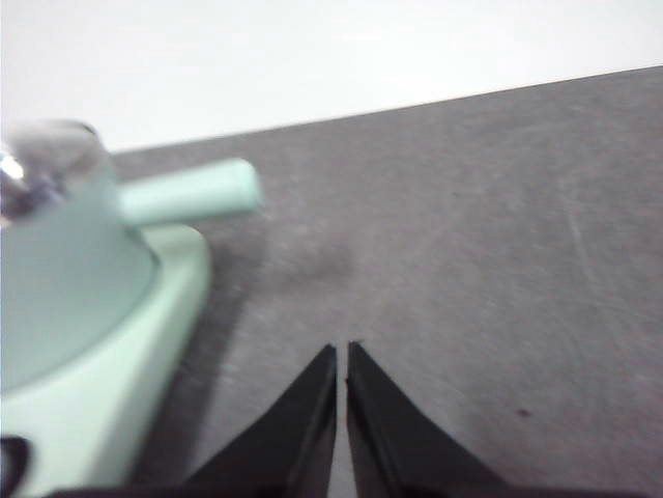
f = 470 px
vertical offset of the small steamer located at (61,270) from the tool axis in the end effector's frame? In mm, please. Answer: 26 mm down
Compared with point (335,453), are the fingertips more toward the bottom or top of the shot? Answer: top
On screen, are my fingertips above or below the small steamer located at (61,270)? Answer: below
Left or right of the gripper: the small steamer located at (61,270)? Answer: left
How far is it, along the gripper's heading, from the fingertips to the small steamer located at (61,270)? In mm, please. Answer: 116 mm
